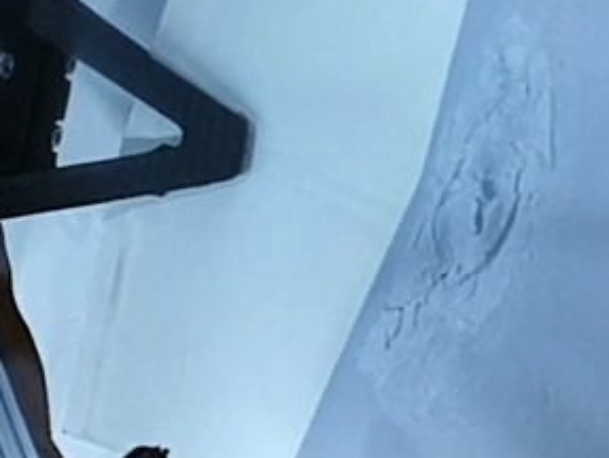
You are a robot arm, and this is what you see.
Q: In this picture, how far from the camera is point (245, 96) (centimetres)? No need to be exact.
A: About 17cm.
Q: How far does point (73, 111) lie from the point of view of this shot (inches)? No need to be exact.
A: I'd estimate 7in.
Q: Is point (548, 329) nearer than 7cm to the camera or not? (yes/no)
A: No
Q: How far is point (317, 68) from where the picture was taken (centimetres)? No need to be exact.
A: I'd say 16cm.
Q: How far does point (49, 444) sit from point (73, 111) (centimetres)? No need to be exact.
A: Around 20cm, point to point.
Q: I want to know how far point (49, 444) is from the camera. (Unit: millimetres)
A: Point (49, 444) sits about 317mm away.
